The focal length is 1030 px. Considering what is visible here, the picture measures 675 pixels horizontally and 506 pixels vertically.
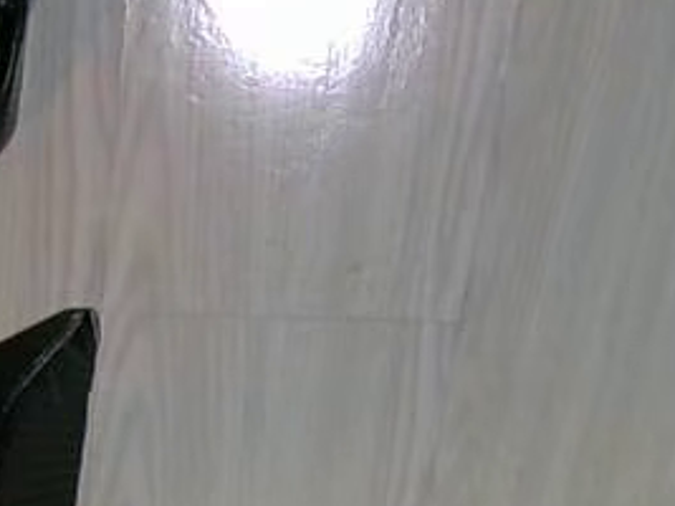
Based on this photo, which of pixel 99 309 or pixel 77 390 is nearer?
pixel 77 390

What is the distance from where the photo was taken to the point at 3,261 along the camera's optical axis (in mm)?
473

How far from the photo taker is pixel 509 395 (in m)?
0.550

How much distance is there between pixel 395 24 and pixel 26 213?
7.61 inches

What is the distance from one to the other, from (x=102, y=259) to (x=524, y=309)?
8.50 inches

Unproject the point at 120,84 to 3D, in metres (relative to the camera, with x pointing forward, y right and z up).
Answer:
(0.462, -0.099, 0.077)

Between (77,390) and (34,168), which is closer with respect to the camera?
(77,390)

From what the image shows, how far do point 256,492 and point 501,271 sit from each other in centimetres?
17.0

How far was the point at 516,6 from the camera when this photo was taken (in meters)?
0.485

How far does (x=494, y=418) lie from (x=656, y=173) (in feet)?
0.503

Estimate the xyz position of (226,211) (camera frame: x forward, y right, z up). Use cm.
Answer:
(48.9, -5.3, 2.0)

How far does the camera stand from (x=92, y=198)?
0.474m

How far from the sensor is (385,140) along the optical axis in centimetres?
49.5

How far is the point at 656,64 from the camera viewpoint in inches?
19.91

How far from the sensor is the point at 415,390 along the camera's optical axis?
1.767 ft

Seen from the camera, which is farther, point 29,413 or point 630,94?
point 630,94

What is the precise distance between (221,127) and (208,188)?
1.16 inches

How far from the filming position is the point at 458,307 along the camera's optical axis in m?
0.528

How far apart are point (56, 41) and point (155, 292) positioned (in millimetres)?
126

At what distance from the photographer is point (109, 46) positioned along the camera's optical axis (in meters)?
0.457

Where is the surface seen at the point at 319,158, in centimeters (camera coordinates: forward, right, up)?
(49.1, -0.9, 4.6)
